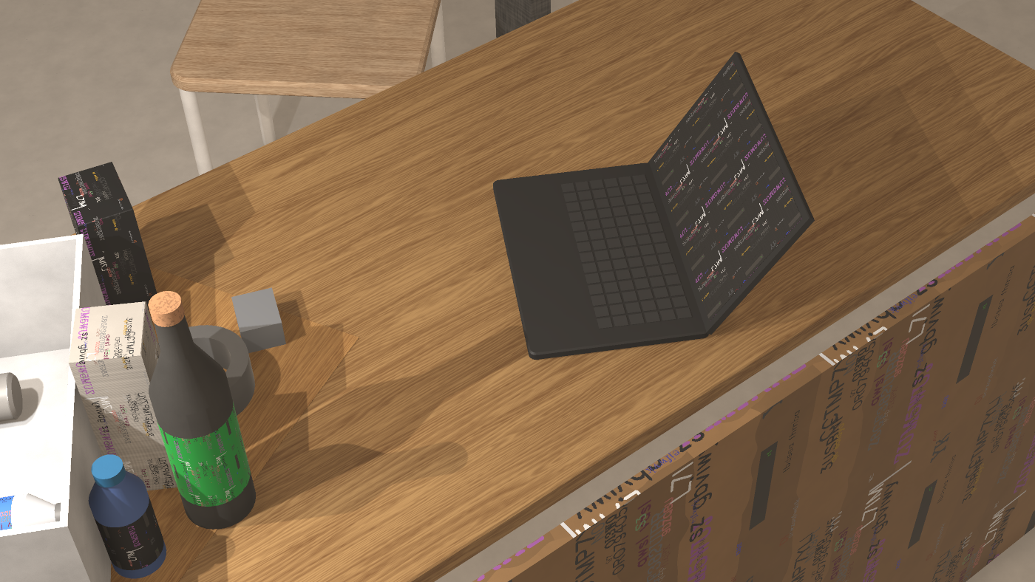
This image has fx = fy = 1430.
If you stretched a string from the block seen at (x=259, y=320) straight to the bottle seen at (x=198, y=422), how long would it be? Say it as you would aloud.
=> Thirty centimetres.
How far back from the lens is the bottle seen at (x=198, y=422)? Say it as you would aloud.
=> One hundred thirty-eight centimetres.
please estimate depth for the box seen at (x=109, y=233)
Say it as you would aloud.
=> One hundred sixty-three centimetres.
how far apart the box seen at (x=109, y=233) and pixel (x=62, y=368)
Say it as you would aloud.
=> Seventeen centimetres.
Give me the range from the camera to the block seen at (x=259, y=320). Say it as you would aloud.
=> One hundred sixty-seven centimetres.
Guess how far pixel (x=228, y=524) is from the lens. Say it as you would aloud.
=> One hundred fifty centimetres.
